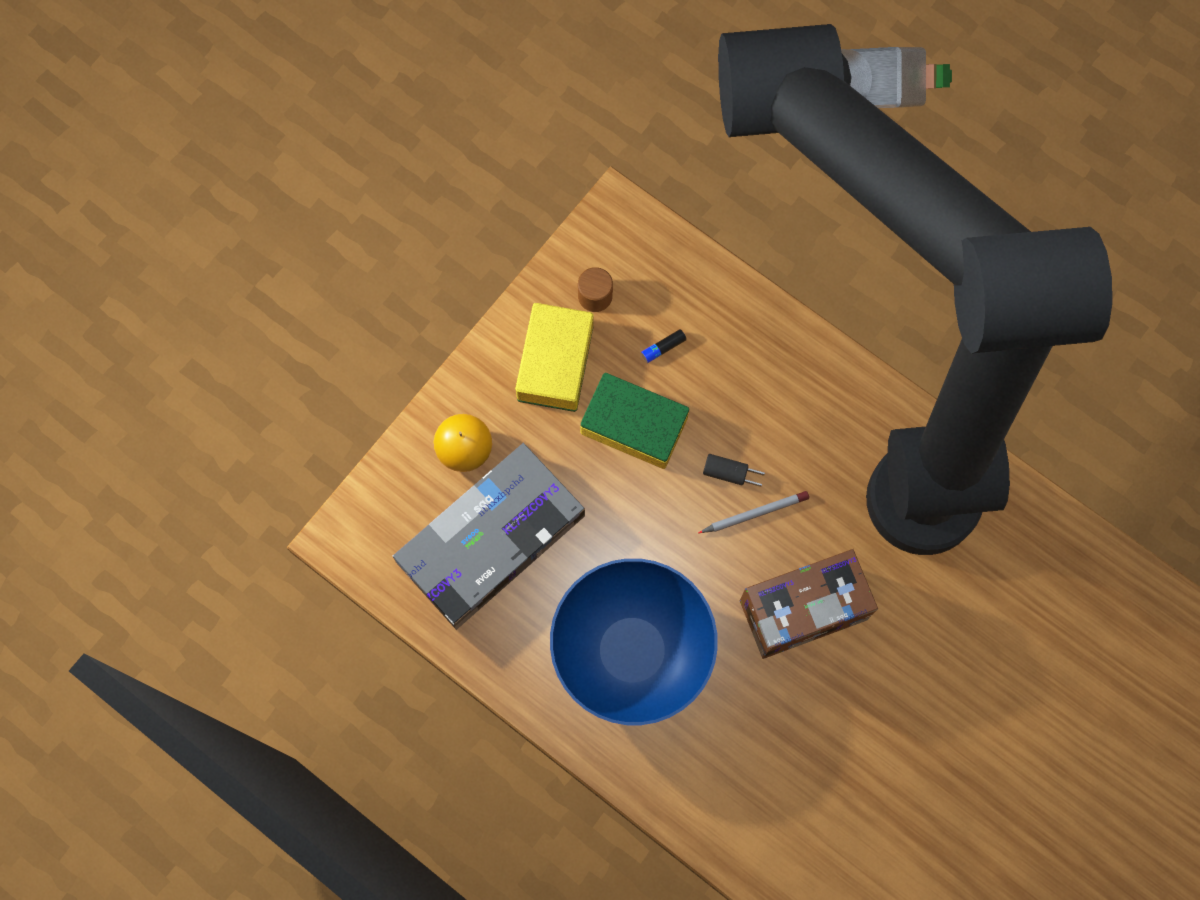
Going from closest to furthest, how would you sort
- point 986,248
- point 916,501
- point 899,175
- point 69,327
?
point 986,248 → point 899,175 → point 916,501 → point 69,327

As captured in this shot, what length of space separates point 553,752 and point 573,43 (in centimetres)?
151.4

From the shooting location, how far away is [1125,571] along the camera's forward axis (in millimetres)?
1707

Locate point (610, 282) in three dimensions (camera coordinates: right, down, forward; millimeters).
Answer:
(11, -179, 1749)

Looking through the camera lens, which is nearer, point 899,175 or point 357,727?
point 899,175

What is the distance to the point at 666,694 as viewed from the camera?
165.4cm

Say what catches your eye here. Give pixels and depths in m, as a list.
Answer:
- pen [756,512]: 1.712 m
- box [808,603]: 1.624 m

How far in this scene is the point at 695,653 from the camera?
1.658m

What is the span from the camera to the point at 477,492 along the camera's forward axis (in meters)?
1.687

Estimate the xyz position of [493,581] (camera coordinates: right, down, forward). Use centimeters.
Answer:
(-10.8, 13.4, 166.2)

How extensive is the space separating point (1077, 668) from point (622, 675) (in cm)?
46.8

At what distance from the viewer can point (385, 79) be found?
9.088 ft

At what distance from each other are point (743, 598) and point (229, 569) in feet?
3.731

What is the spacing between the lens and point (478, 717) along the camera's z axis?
2.482m

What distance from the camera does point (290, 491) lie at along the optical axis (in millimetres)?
2576

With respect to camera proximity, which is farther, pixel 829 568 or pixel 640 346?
pixel 640 346

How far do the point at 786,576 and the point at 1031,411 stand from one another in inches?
44.24

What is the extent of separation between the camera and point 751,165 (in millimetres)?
2730
